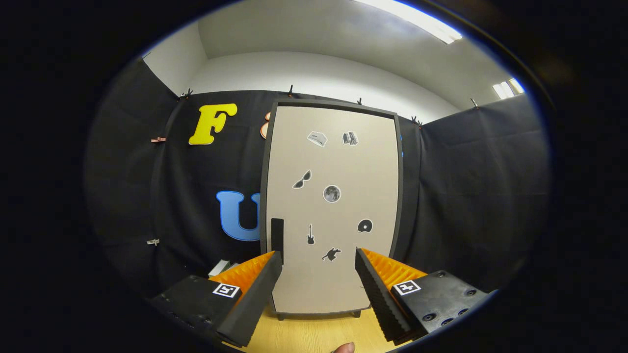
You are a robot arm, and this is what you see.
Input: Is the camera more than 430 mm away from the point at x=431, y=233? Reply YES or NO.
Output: YES
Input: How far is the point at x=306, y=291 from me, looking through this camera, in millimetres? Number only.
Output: 363
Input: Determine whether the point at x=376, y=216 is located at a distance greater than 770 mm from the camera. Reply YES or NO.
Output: NO
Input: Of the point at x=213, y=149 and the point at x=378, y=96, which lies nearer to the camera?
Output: point at x=213, y=149
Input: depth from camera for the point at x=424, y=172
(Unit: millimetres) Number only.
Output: 1025
